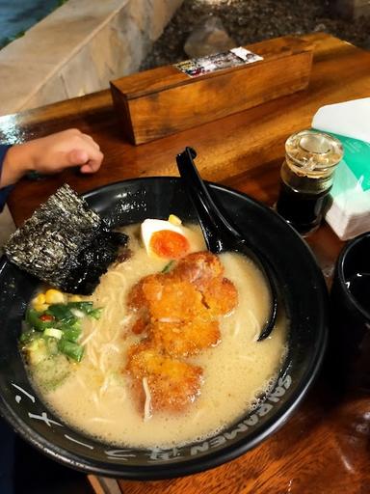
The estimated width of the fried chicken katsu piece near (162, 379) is 5 cm.
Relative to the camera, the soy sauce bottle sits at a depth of 52 cm.
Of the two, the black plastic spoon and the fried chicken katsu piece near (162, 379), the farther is the black plastic spoon.
